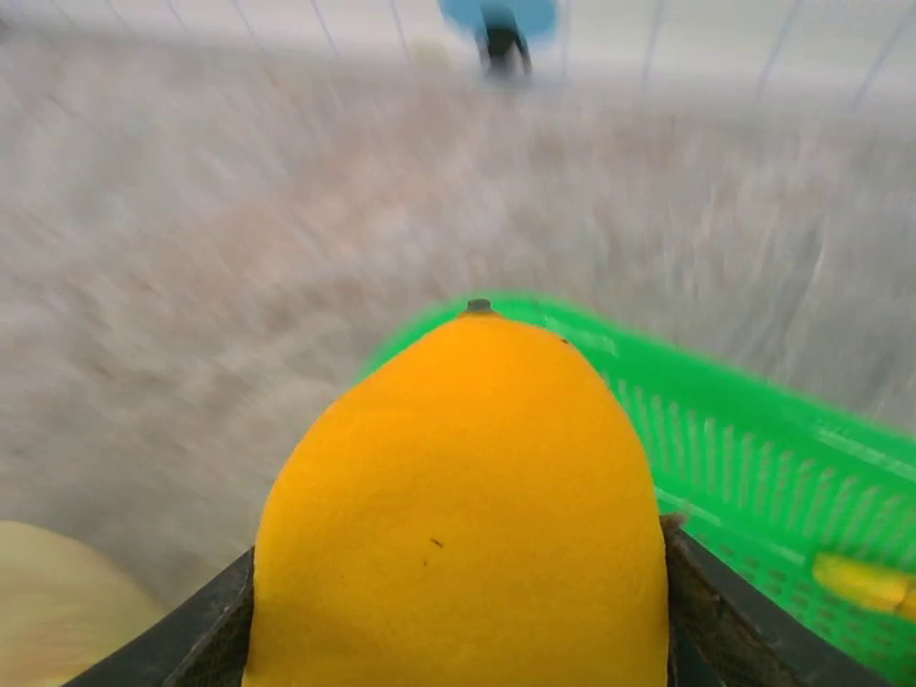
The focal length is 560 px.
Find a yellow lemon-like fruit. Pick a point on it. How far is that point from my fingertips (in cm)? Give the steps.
Where the fingertips would meet: pixel (475, 548), depth ~ 9.5 cm
Yellow lemon-like fruit: pixel (460, 536), depth ~ 7.0 cm
Ahead = object depth - fingertip depth = 7.0 - 9.5 = -2.5 cm
Right of the fingertips ~ -0.2 cm
Down from the fingertips ~ -1.1 cm
Total distance = sqrt(ahead**2 + right**2 + down**2) = sqrt((-2.5)**2 + (-0.2)**2 + (-1.1)**2) = 2.7 cm
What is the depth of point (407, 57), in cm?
44.4
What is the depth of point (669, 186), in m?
0.35
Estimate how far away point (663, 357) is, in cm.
21.3
